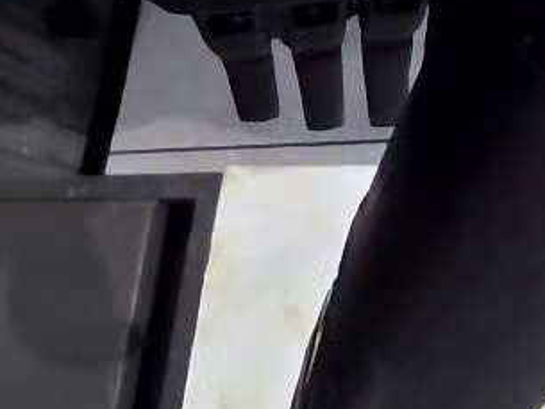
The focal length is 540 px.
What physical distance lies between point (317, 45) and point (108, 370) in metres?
0.26

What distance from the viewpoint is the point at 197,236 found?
13.17 inches

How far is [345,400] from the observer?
0.07 metres

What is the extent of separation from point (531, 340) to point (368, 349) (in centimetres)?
1.9

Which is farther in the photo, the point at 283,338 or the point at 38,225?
the point at 38,225

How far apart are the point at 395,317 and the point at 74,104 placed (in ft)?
3.44

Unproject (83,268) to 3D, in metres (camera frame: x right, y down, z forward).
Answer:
(-0.114, 0.039, 0.361)

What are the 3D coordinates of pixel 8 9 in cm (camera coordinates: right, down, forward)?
(-41.2, -31.1, 92.1)

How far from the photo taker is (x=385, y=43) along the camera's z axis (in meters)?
0.14

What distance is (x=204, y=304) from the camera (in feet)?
1.05

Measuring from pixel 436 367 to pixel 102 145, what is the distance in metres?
1.06

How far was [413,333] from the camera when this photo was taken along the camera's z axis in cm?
5.9

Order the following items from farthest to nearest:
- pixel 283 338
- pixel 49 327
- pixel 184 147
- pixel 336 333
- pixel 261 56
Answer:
pixel 184 147 > pixel 49 327 > pixel 283 338 > pixel 261 56 > pixel 336 333

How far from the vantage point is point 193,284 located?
32.6 centimetres

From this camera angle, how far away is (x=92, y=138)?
41.19 inches

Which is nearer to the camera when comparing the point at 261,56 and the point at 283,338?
the point at 261,56

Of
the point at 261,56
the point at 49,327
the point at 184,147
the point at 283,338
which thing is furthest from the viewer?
the point at 184,147

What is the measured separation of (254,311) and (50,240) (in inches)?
6.10

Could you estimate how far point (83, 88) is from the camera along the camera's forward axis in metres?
1.04

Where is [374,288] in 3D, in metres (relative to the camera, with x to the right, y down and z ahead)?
(0.012, 0.010, 0.061)

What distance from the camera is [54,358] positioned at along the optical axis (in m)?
0.35

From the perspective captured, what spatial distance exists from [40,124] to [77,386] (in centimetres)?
73.0

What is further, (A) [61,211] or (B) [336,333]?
(A) [61,211]
